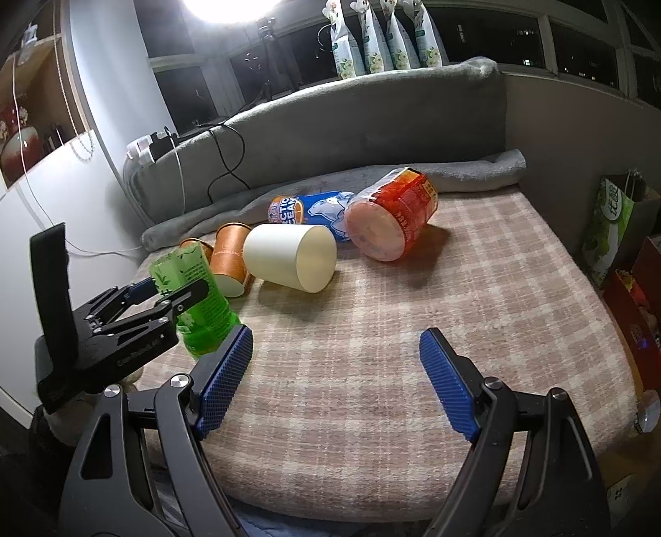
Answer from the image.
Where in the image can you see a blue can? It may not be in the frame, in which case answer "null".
<311, 206>
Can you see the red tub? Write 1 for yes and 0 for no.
1
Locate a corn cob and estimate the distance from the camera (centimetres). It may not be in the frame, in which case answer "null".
null
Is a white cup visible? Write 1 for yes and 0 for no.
1
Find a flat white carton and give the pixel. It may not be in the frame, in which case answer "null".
null
